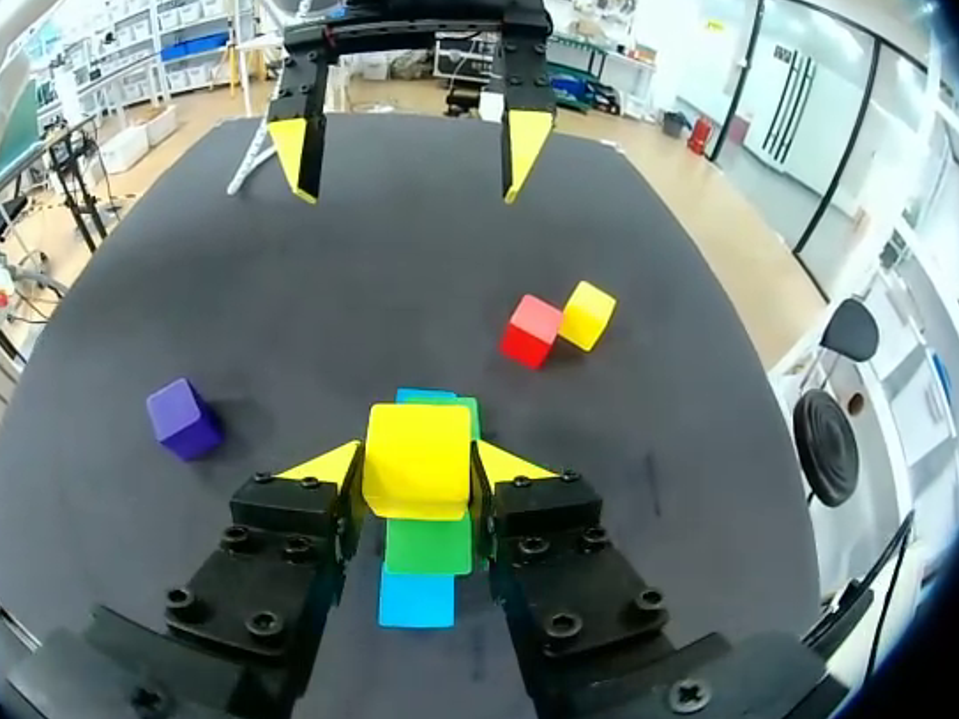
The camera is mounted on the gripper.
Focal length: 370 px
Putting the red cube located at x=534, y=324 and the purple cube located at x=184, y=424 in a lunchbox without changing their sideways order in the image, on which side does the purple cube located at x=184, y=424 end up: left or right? Left.
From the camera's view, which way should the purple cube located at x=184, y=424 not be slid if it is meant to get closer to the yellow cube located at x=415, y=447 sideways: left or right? Left.
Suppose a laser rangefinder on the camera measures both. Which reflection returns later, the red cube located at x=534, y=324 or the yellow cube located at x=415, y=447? The red cube.
